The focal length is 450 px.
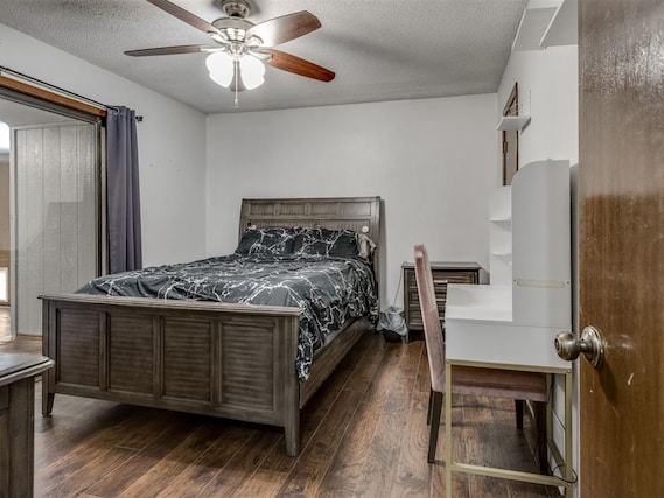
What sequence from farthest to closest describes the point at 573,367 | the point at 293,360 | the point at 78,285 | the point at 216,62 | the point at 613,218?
the point at 78,285 → the point at 216,62 → the point at 293,360 → the point at 573,367 → the point at 613,218

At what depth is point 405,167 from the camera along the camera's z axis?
4.82 metres

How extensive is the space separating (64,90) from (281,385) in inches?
115

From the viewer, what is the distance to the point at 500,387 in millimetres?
1830

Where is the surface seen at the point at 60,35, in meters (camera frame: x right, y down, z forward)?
(-1.95, -1.53, 3.13)

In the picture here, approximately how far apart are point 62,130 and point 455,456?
3659 mm

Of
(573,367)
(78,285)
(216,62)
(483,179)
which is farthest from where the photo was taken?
(483,179)

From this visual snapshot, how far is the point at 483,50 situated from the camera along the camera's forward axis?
3.52 m

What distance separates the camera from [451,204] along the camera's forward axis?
15.5 feet

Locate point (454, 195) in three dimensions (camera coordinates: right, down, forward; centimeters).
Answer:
(128, -56, 472)

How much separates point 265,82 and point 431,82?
61.3 inches

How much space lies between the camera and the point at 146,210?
4.36 metres

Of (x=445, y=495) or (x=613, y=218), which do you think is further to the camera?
(x=445, y=495)

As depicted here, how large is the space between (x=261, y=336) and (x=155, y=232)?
2.79 meters

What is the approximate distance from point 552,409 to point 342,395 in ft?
4.09

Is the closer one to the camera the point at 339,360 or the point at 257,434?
the point at 257,434

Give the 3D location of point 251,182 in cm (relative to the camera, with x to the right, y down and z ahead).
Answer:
(-96, -79, 528)

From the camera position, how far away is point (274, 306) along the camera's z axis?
224 centimetres

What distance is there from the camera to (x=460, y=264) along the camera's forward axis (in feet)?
14.5

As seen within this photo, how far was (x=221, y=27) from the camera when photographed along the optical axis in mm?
2528

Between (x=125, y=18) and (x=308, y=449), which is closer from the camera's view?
(x=308, y=449)

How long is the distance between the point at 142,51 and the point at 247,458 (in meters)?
2.41

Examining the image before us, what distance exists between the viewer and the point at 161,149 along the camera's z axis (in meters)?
4.58
